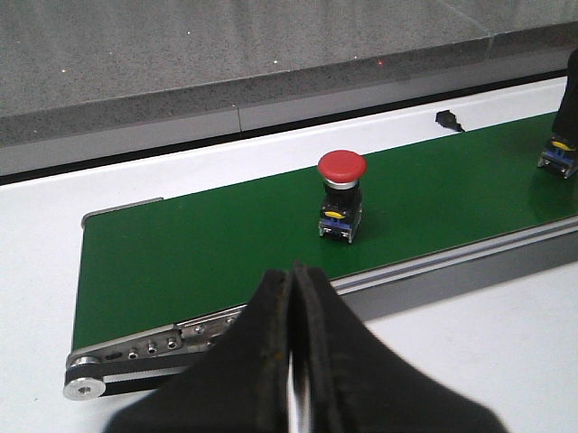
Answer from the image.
- How far away from the viewer does the red button sit, in centimeters? No need to be exact. Number only.
= 33
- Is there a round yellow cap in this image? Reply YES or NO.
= NO
